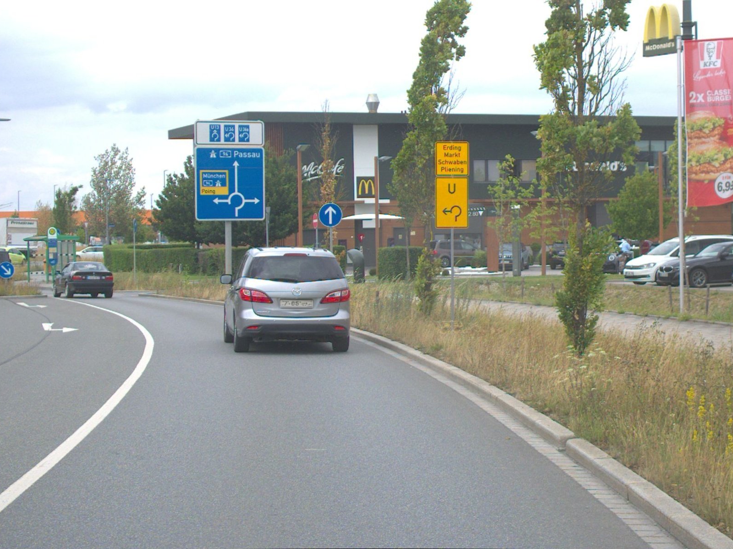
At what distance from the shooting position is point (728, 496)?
8.35 meters

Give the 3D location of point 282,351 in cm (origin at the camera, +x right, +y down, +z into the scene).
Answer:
(-126, 114, 2352)

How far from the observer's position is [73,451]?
11700 mm

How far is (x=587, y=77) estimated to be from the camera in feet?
61.4

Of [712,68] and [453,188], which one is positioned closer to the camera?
[453,188]

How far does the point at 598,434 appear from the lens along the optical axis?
11829 millimetres

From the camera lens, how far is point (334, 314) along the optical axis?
22730 mm

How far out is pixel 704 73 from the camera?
123 feet

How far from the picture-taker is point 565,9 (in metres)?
19.0

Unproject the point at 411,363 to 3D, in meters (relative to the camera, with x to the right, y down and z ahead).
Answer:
(0.60, 1.19, 21.05)

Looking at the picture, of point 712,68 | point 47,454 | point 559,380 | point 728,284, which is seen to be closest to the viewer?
point 47,454

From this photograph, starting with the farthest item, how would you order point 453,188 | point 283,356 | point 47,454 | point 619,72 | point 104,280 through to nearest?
1. point 104,280
2. point 453,188
3. point 283,356
4. point 619,72
5. point 47,454

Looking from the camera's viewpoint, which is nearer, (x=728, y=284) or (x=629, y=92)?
(x=629, y=92)

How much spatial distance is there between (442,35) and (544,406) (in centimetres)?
1602

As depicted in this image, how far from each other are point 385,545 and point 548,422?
5.15 metres

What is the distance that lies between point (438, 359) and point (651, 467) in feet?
36.0

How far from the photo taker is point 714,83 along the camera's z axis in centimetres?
3736

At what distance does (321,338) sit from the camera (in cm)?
2335

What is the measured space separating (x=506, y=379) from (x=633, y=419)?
219 inches

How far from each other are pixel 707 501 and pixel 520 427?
4.73m

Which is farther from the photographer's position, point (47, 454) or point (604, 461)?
point (47, 454)

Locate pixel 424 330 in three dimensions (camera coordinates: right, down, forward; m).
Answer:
(0.93, 0.89, 25.00)

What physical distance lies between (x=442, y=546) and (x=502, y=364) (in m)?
11.4
